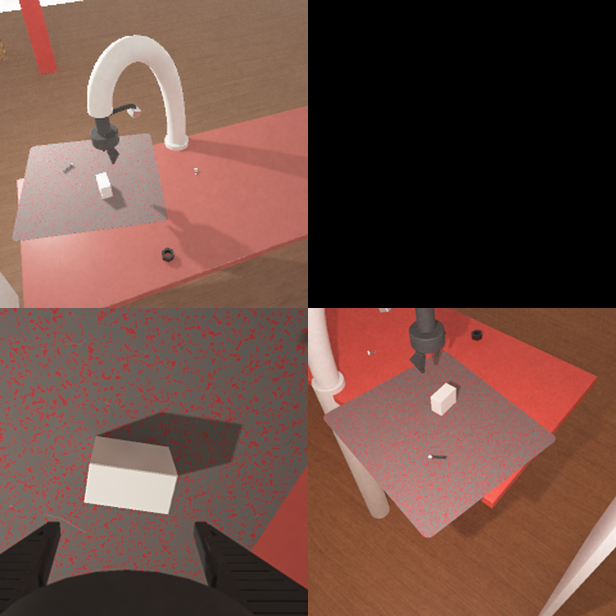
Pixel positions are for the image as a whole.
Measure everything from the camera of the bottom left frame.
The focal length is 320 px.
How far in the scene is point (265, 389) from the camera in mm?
268

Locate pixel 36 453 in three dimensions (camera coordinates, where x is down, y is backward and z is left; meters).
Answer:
(-0.007, -0.276, 0.105)

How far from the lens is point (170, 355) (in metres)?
0.25

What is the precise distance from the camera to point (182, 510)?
31.6cm

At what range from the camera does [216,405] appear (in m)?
0.27

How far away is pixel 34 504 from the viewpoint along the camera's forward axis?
300mm

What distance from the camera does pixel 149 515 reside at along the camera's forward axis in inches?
12.42

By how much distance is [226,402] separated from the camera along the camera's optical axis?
0.27 metres

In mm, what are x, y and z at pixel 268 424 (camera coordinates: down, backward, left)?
(-34, -282, -98)

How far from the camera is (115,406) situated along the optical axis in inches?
10.34

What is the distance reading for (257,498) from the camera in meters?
0.32
